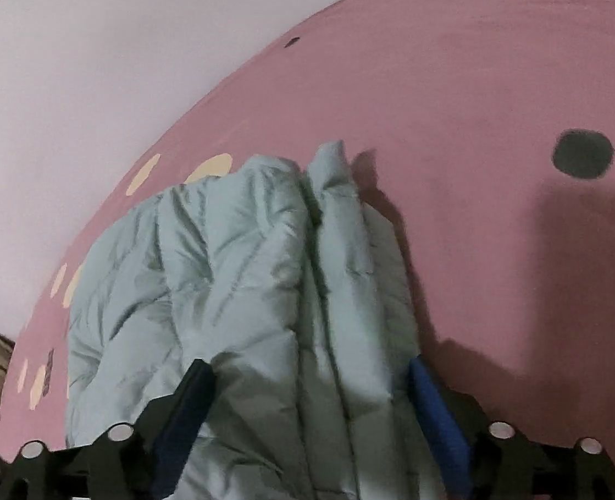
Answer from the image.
(1) In this picture, how far from the camera is the pink cover at pixel (499, 102) (centimeters)?
Solution: 19.9 centimeters
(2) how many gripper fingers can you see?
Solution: two
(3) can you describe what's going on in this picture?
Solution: a pale blue-grey quilted item, looking like a folded puffer jacket, lies on a pink surface with cream and dark spots. two dark gripper fingers reach in from the bottom edge, and there's a plain pale wall at the upper left.
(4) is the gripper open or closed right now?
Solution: it's open
(5) Estimate the real-world distance between the pink cover at pixel (499, 102) and the spot at (486, 77). Answer in centimeters.
Solution: 4.1 centimeters
